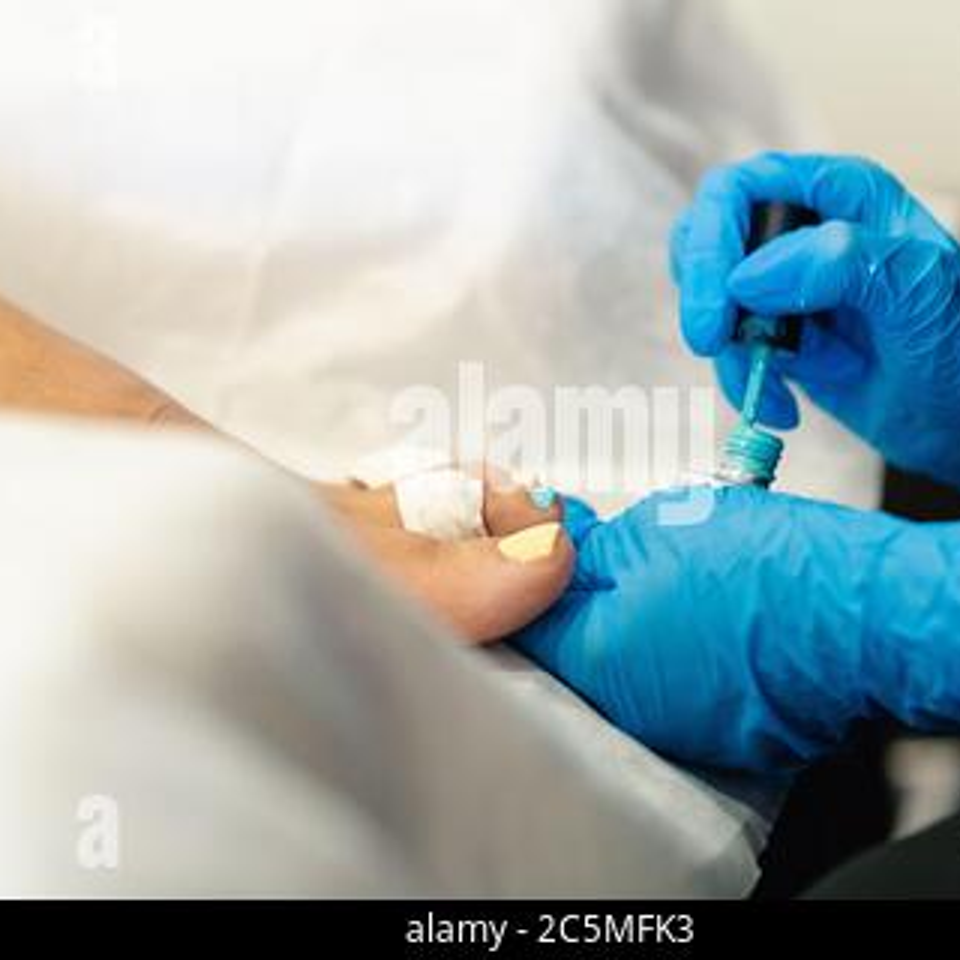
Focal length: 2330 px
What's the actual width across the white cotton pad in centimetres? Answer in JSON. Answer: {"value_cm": 3.0}
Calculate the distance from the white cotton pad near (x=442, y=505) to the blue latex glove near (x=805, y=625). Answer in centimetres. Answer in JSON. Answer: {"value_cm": 14.0}
